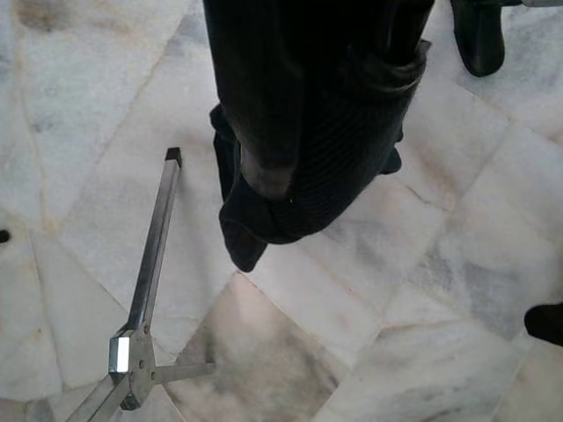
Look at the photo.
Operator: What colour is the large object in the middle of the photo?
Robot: The large object in the middle is black.
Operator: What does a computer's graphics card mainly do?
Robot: It produces the images that are shown on the screen.
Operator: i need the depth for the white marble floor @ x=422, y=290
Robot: Approx. 26.4 inches.
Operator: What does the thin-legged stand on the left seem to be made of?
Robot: Shiny metal
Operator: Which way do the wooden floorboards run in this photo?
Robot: The floor is stone tiles, not wooden boards.
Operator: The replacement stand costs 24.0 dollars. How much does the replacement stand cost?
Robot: 24.0 dollars
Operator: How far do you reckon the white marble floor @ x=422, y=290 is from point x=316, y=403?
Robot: Approx. 12.3 inches.
